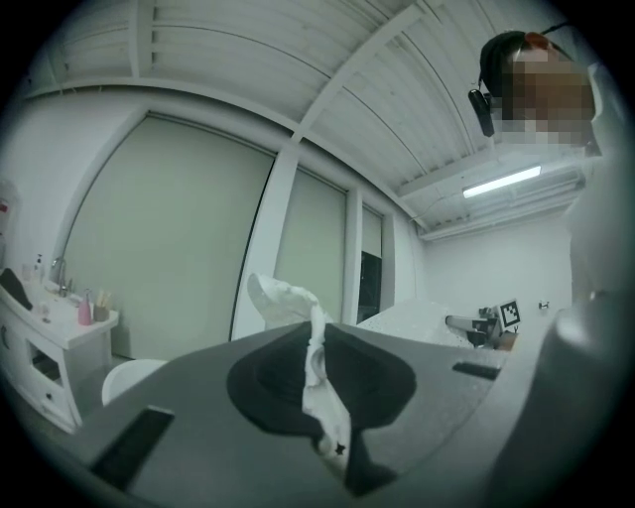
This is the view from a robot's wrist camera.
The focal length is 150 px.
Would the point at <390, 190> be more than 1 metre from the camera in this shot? Yes.
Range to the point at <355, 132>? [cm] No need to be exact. Approximately 135 centimetres.
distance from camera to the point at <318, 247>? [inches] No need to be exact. About 62 inches.
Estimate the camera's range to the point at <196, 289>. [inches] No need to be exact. The depth is 36 inches.
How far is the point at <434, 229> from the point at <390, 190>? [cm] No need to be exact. Around 163 centimetres.
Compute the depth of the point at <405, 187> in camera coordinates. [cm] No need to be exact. 192 centimetres or so.
